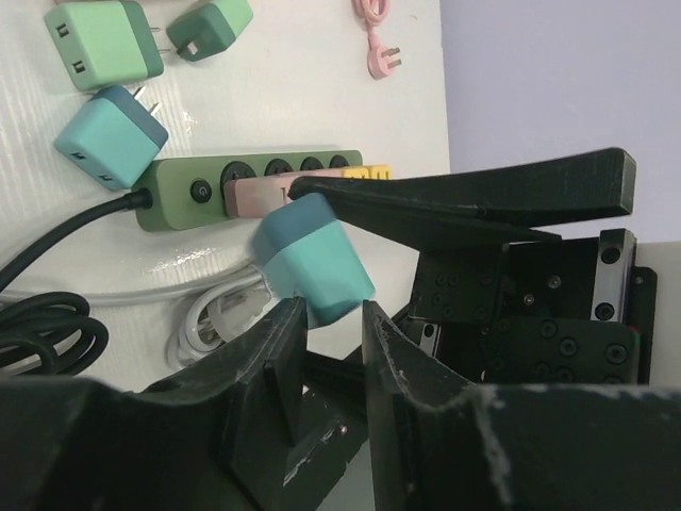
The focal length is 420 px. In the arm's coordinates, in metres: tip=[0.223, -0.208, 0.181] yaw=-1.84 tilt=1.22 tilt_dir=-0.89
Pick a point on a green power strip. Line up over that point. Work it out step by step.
Green power strip: at (185, 185)
Where the gripper would land: (332, 304)
Offset right in the image ≈ 0.045 m (as if seen from straight overhead; perspective puts the point's pixel left of the landing spot)
Offset up in the image ≈ 0.061 m
Image right, in the arm's axes = (cos(yaw), sin(yaw)) = (cos(-1.84), sin(-1.84)) = (-0.266, -0.964)
Image up, in the arm's axes = (-sin(yaw), cos(yaw)) = (0.964, -0.266)
Move = offset right × image right + offset up × image up = 0.045 × (-0.266, -0.964) + 0.061 × (0.964, -0.266) = (0.047, -0.060) m
Goal = tip + move = (0.223, -0.208) + (0.047, -0.060) = (0.270, -0.268) m
Distance to move = √(0.047² + (-0.060)²) = 0.076 m
Lined up before moving (within 0.02 m)? 0.076 ≥ 0.02, so no
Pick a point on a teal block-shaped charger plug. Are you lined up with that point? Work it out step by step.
Teal block-shaped charger plug: at (305, 256)
Where the gripper would land: (332, 304)
Offset right in the image ≈ -0.007 m
Offset up in the image ≈ 0.018 m
Image right, in the arm's axes = (cos(yaw), sin(yaw)) = (cos(-1.84), sin(-1.84)) = (-0.266, -0.964)
Image up, in the arm's axes = (-sin(yaw), cos(yaw)) = (0.964, -0.266)
Move = offset right × image right + offset up × image up = -0.007 × (-0.266, -0.964) + 0.018 × (0.964, -0.266) = (0.019, 0.002) m
Goal = tip + move = (0.223, -0.208) + (0.019, 0.002) = (0.242, -0.206) m
Distance to move = √(0.019² + 0.002²) = 0.019 m
Lined up (within 0.02 m)? 0.019 < 0.02, so yes
